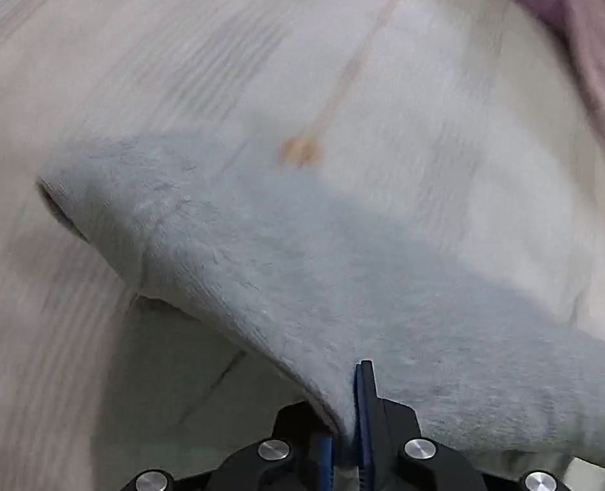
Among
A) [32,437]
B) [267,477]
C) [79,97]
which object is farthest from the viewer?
[79,97]

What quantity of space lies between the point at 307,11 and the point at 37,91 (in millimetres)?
236

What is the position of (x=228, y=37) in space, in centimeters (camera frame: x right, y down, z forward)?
(-6.2, -16.6, 27.9)

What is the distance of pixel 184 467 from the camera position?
0.202 meters

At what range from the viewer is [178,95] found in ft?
0.842

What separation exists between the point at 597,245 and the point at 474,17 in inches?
12.85

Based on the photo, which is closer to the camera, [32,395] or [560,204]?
[32,395]

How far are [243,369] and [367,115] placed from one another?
215mm

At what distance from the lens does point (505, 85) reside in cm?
38.2

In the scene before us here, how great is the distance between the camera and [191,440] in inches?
8.19

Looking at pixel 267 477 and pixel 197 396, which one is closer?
pixel 267 477

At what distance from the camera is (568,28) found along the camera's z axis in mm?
429

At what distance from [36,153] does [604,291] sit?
22.87 inches

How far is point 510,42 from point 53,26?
51.0 cm

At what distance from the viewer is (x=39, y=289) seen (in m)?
0.201

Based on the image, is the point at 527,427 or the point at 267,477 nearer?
the point at 267,477

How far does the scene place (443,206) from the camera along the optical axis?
12.10 inches

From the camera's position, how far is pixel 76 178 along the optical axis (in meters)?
0.152

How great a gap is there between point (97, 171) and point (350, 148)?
190 mm

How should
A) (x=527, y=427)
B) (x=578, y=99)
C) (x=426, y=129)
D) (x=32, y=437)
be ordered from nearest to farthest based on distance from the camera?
1. (x=527, y=427)
2. (x=32, y=437)
3. (x=426, y=129)
4. (x=578, y=99)

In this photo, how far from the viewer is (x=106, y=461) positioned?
18.8cm

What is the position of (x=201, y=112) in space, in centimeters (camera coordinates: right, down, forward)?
(-7.2, -9.4, 26.0)

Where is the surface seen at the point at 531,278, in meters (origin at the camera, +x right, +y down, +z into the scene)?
(0.216, 0.029, 0.326)
